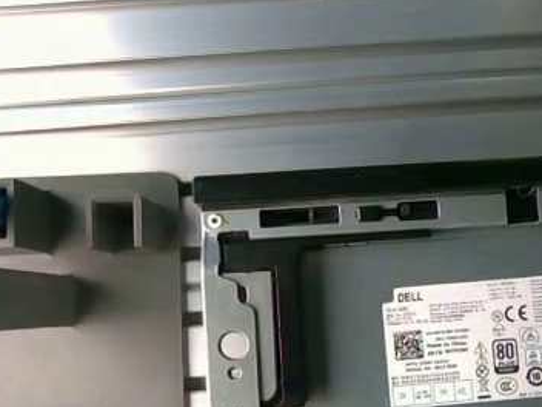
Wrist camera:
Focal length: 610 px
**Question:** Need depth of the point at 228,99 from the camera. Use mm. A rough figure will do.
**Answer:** 395 mm

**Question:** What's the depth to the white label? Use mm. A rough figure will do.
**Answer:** 202 mm

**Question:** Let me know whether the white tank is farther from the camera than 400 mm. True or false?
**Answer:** I can't tell, because I don't see any white tank.

